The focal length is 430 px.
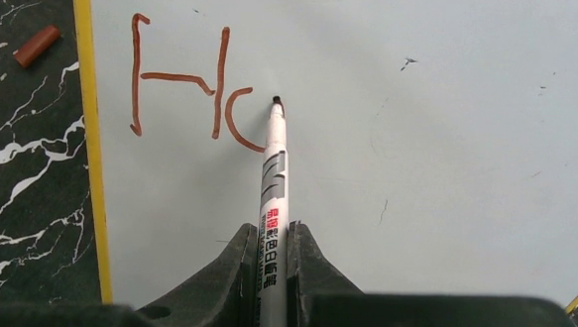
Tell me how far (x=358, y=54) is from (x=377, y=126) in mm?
39

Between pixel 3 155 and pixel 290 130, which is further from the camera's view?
pixel 3 155

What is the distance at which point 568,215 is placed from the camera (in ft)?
0.860

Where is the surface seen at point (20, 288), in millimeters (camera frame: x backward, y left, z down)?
(-309, 195, 91)

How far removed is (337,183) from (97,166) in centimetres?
12.2

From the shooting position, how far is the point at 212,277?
0.096 meters

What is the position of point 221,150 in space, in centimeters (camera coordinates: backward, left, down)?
(-21.3, 3.3, -0.6)

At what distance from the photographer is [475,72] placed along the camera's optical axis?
19.8 centimetres

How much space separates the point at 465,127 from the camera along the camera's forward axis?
0.710 feet

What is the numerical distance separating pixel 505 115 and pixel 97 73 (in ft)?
0.631

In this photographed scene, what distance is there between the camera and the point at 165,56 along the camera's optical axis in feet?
0.599

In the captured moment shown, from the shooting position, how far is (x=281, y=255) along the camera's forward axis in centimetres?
13.1

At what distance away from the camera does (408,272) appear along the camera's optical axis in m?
0.282

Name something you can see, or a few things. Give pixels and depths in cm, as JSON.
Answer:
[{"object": "cap", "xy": [37, 45], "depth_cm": 35.3}, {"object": "marker", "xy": [274, 198], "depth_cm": 15.0}, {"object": "whiteboard", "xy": [470, 139], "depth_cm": 22.1}]

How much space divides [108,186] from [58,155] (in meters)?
0.152

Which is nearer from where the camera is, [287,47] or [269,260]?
[269,260]

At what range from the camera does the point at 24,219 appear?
0.322 metres

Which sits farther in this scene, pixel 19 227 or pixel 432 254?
pixel 19 227
